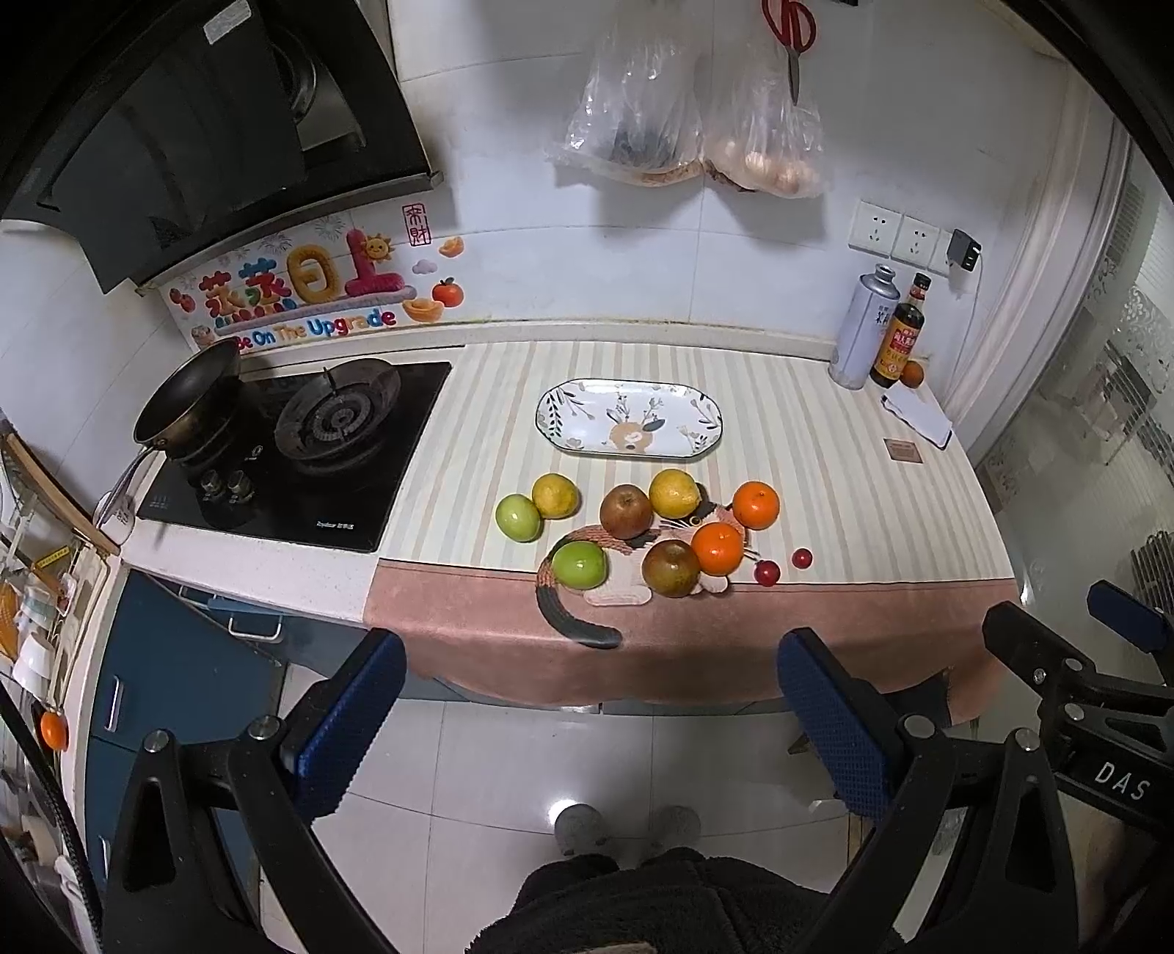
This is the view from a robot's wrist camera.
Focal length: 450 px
Input: Is it false that the green apple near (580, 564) is bigger than the oval floral plate near (585, 415) in real life?
Output: Yes
Input: Suppose a drawer is sized exactly for the oval floral plate near (585, 415). Could the green apple go in it?
Output: Yes
